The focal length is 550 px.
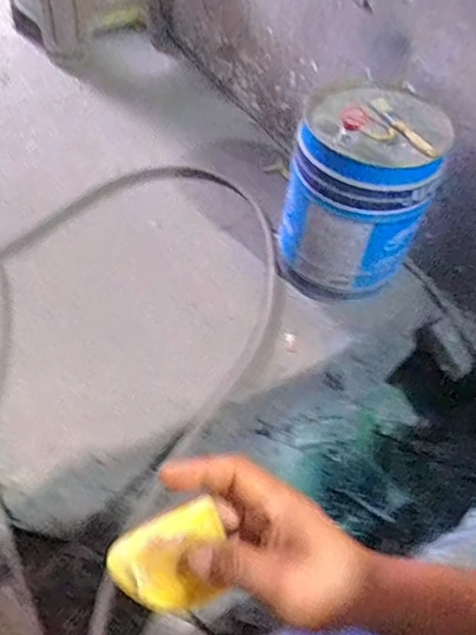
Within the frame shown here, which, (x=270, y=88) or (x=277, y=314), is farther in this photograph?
(x=270, y=88)

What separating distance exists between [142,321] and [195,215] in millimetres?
342

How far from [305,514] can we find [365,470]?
90.0cm

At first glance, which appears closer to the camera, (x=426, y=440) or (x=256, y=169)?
(x=426, y=440)

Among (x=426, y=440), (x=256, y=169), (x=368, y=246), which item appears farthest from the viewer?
(x=256, y=169)

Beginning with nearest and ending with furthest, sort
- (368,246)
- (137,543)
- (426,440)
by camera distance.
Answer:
(137,543), (368,246), (426,440)

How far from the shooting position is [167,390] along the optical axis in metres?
1.021

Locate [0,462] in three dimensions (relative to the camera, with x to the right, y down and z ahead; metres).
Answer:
(-0.383, 0.233, 0.883)

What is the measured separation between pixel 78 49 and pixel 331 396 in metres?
1.653

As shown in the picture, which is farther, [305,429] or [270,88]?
[270,88]

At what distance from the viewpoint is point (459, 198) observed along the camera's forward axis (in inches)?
40.12

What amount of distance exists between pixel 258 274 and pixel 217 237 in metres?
0.149

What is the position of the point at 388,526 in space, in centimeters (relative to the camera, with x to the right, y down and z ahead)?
(30.0, 41.8, 108.4)

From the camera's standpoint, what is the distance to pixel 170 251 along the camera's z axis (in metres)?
1.257

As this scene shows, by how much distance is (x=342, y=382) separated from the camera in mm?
1141

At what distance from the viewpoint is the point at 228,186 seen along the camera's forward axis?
1404 mm

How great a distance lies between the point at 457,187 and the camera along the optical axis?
0.989 m

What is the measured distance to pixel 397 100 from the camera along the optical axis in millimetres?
1006

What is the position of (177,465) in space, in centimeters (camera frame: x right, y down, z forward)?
(-3.5, 8.7, 32.1)

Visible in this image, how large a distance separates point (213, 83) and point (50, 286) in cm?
101.6

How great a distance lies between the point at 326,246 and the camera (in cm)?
107.6

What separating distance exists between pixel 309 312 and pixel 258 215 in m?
0.304

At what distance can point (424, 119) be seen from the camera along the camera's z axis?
1079mm
